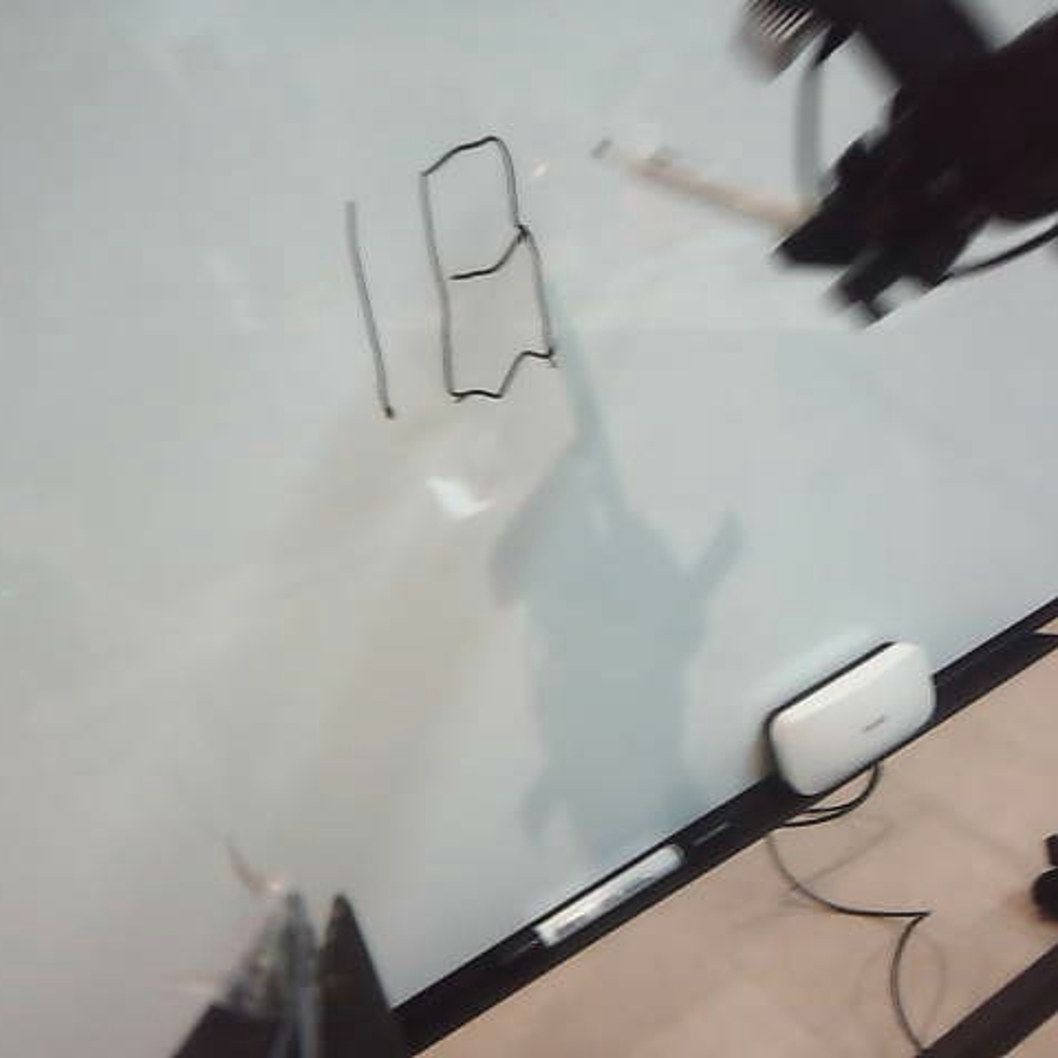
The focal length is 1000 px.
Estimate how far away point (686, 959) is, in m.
1.435
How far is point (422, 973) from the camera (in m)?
0.615
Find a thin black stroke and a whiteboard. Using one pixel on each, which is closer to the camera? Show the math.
Thin black stroke: pixel (525, 236), depth ≈ 54.0 cm
Whiteboard: pixel (89, 589), depth ≈ 49.0 cm
Comparison: 49.0 < 54.0
Closer to the camera: whiteboard
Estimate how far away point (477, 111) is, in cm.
51.4
